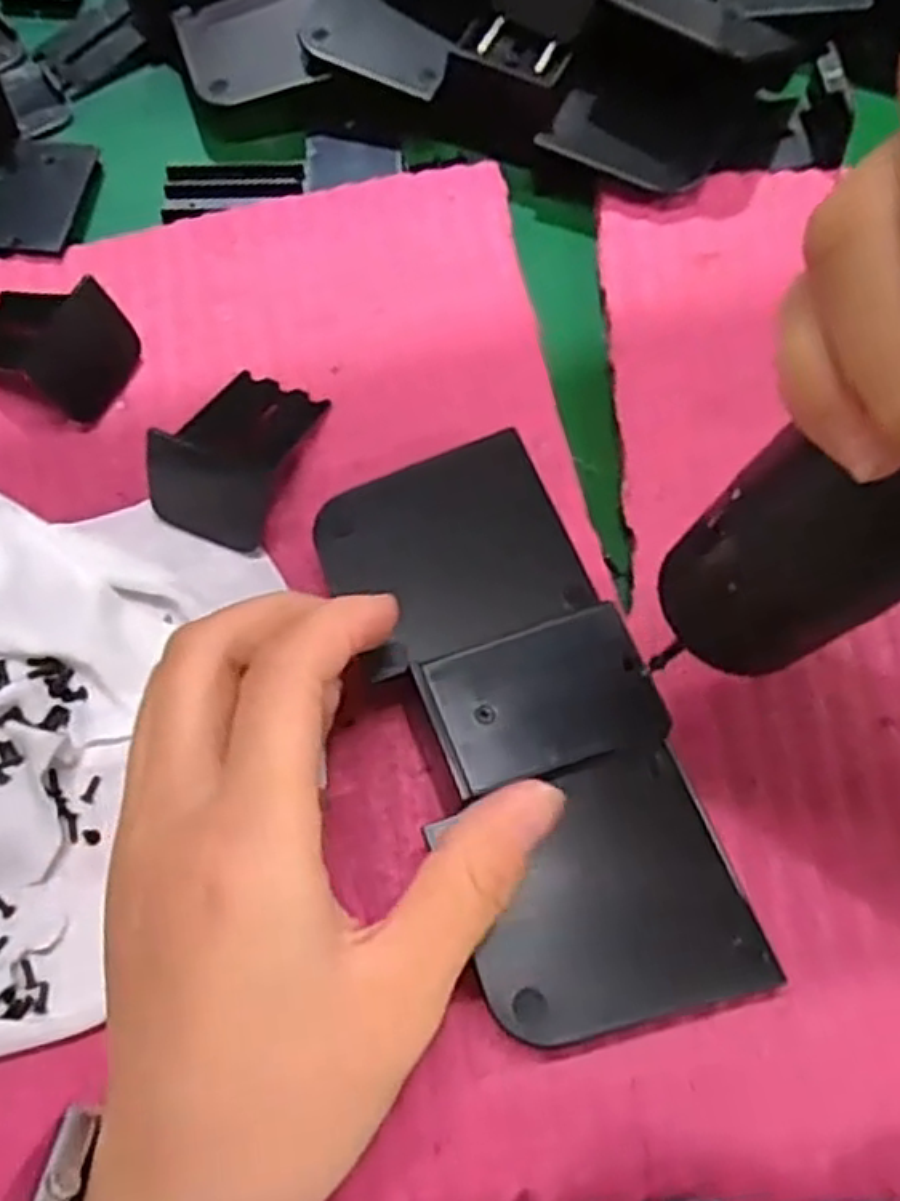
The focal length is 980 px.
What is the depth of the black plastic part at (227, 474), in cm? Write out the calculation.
Edge pixels: (270, 379), (193, 535)
True span: about 5.5 cm
Span in pixels = sqrt((270 - 193)^2 + (535 - 379)^2) = 174 px
Distance from the camera = focal length * true span / span in pixels = 980 * 5.5 / 174 = 31.0 cm
